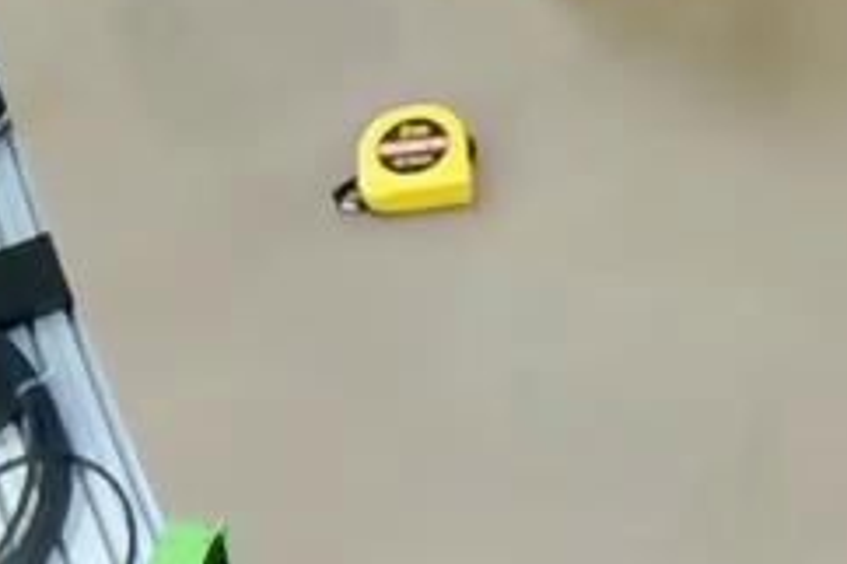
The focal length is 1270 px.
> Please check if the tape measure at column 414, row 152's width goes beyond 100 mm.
Nope.
